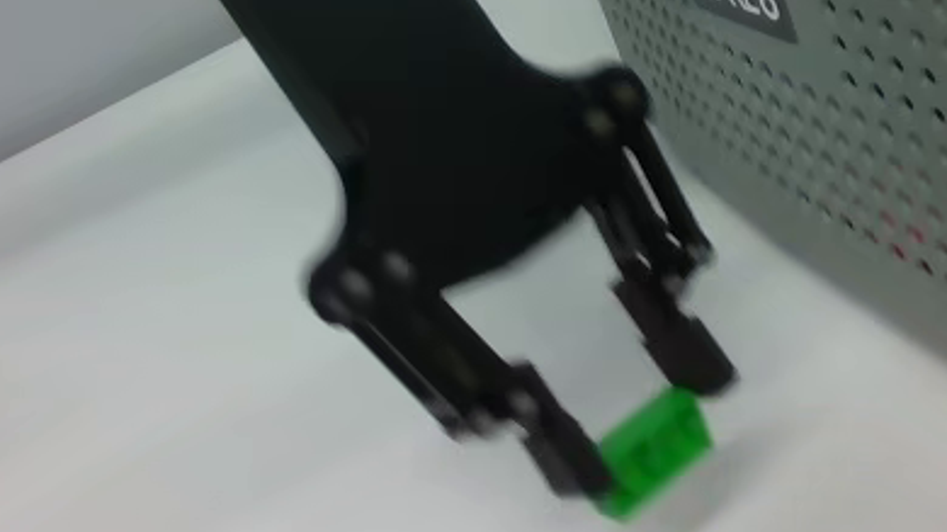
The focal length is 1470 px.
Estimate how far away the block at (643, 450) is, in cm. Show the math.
True size ≈ 1.9 cm
Edge pixels: (622, 423), (669, 482)
Size in pixels = sqrt((669 - 622)^2 + (482 - 423)^2) = 75 px
Depth = focal length * true size / size in pixels = 1470 * 1.9 / 75 = 37.2 cm
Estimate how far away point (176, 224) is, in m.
0.65
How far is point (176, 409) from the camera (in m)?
0.52
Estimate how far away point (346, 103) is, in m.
0.33
